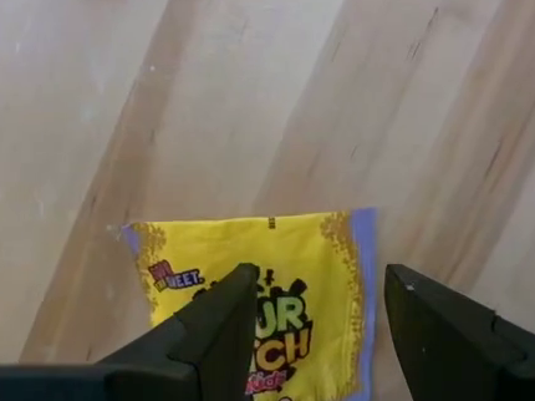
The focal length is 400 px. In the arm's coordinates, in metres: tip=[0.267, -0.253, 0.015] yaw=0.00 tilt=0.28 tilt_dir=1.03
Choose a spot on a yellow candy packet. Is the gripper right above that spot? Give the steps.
Yellow candy packet: pixel (311, 250)
Spot straight below the gripper: (314, 269)
Offset right in the image ≈ -0.001 m
Offset up in the image ≈ 0.006 m
Image right, in the arm's axes = (cos(yaw), sin(yaw)) = (cos(0.00), sin(0.00)) = (1.000, 0.000)
Image up, in the arm's axes = (-sin(yaw), cos(yaw)) = (0.000, 1.000)
Move = offset right × image right + offset up × image up = -0.001 × (1.000, 0.000) + 0.006 × (0.000, 1.000) = (-0.001, 0.006) m
New position = tip + move = (0.267, -0.253) + (-0.001, 0.006) = (0.266, -0.247) m
Length of the move = √((-0.001)² + 0.006²) = 0.006 m
Lined up (within 0.02 m)? 0.006 < 0.02, so yes
